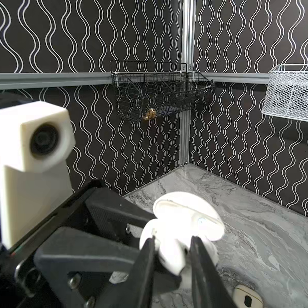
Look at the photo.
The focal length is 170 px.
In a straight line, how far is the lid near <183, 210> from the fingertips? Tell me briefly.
My estimate: 0.02 m.

